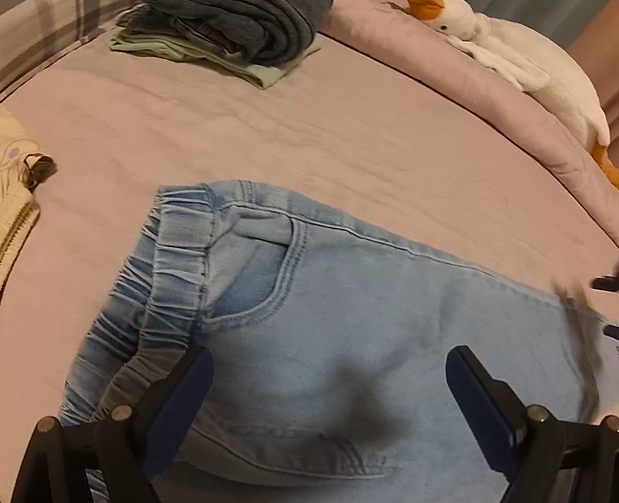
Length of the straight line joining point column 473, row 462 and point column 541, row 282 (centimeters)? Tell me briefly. distance from point column 473, row 462 to point column 541, row 282 is roughly 24.0 cm
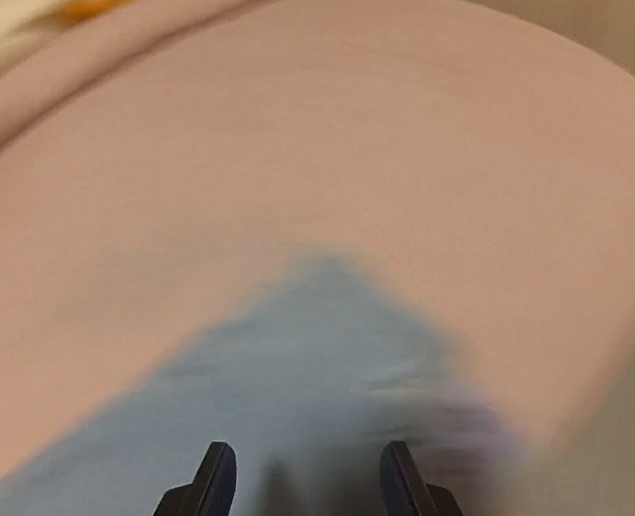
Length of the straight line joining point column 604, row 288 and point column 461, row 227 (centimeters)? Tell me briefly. distance from point column 604, row 288 to point column 461, row 227 is roughly 8.7 cm
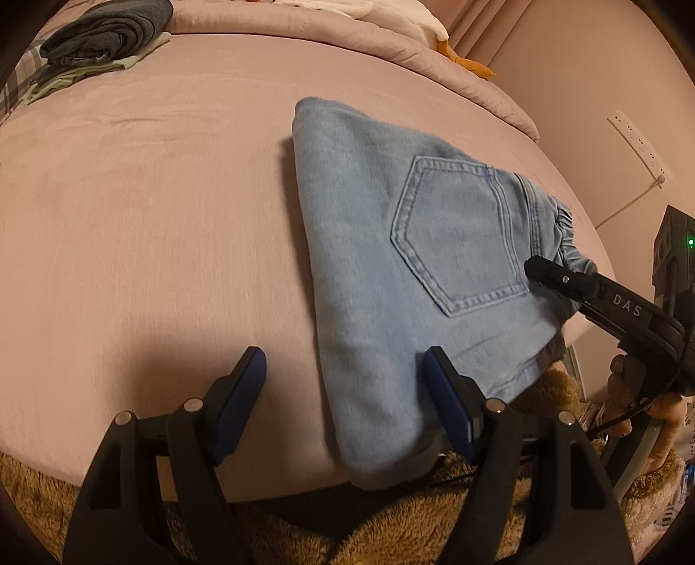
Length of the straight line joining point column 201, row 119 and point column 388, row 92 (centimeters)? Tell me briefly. distance from point column 201, row 119 to point column 388, row 92 is roughly 28.9 cm
